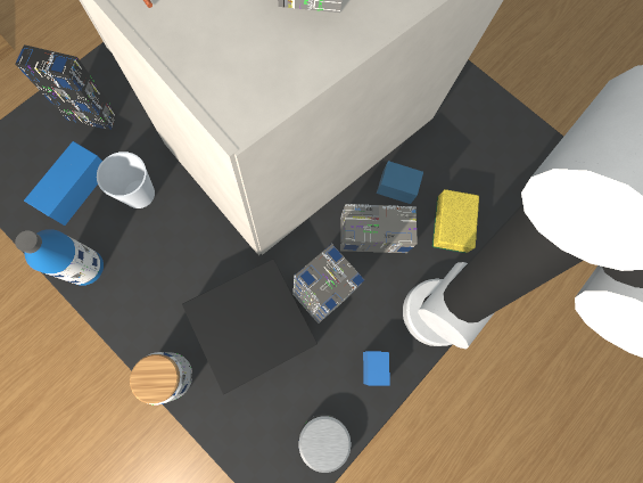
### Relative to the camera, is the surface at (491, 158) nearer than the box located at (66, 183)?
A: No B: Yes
A

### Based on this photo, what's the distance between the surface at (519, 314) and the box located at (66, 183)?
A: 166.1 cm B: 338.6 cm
A

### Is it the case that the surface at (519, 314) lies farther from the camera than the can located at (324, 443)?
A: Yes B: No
A

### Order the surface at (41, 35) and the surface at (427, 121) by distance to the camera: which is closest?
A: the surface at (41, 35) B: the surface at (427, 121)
B

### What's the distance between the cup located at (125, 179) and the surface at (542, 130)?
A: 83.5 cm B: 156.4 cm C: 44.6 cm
A

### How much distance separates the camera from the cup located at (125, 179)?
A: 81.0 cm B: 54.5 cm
A

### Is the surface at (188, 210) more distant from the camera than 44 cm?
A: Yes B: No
A

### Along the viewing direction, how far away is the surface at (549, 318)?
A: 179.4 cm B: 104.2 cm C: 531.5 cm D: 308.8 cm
A

